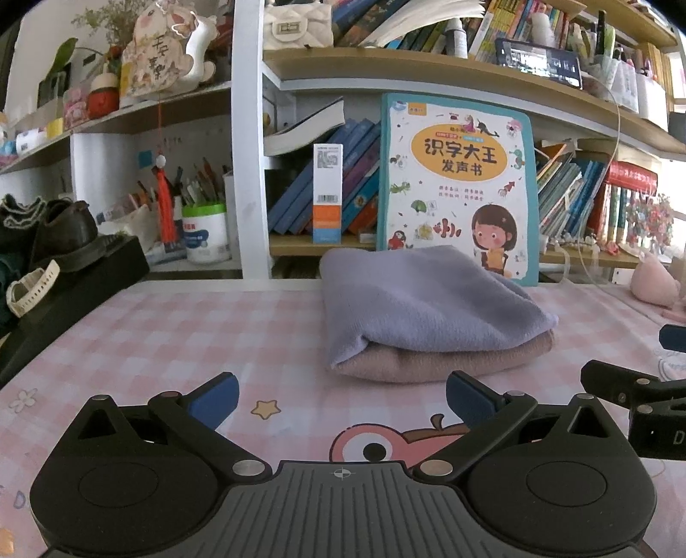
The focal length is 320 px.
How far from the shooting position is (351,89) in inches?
18.46

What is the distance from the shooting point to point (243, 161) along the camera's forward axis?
38.7 centimetres

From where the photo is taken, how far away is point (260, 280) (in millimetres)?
440

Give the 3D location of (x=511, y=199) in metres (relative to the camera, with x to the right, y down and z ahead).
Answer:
(0.245, -0.141, 0.407)

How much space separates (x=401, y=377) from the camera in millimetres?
225

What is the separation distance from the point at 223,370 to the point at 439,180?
364 millimetres

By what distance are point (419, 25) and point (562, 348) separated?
422mm

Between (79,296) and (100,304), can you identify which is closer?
(79,296)

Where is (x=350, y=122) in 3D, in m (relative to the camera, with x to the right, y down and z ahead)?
(0.010, -0.277, 0.457)

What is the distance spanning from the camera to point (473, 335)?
8.41 inches

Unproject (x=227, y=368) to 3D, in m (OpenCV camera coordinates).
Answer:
(-0.097, 0.060, 0.250)

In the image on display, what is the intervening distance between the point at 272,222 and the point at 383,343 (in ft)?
1.186

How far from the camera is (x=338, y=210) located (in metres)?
0.444

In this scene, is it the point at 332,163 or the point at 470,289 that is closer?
the point at 470,289

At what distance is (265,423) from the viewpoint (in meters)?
0.195

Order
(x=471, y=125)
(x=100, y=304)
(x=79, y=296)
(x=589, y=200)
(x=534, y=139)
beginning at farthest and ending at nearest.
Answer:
(x=534, y=139) > (x=589, y=200) > (x=471, y=125) > (x=100, y=304) > (x=79, y=296)

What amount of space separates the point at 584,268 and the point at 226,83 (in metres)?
0.662

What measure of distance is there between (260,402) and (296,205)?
35.8 centimetres

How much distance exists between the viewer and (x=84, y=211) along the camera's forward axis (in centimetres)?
33.2

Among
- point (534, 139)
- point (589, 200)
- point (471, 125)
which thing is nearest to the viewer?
point (471, 125)

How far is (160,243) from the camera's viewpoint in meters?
0.554

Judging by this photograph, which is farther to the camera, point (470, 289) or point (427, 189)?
point (427, 189)

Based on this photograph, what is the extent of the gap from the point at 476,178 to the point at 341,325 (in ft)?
1.089
